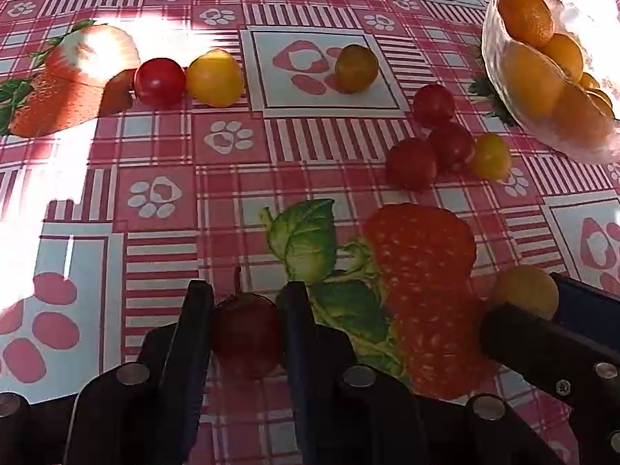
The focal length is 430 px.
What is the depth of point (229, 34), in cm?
21.3
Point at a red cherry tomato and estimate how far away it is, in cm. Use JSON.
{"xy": [432, 104], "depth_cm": 17.1}
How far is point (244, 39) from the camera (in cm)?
21.1
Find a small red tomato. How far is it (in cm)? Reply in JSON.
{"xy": [409, 164], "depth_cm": 14.9}
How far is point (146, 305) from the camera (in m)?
0.13
